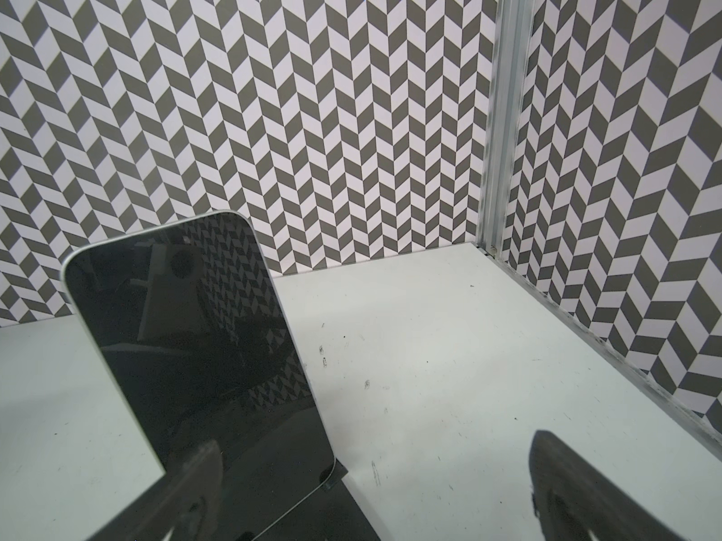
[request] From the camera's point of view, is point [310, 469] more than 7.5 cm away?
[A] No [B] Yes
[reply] [B]
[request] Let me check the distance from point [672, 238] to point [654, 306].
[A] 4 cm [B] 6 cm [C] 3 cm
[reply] [B]
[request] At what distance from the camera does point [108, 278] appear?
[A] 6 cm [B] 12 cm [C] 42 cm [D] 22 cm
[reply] [B]
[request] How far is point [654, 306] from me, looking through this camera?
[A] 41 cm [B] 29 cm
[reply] [B]
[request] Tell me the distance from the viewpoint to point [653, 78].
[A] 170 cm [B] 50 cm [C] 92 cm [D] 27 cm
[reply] [D]
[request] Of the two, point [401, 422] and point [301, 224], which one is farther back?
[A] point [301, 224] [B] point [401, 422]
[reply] [A]
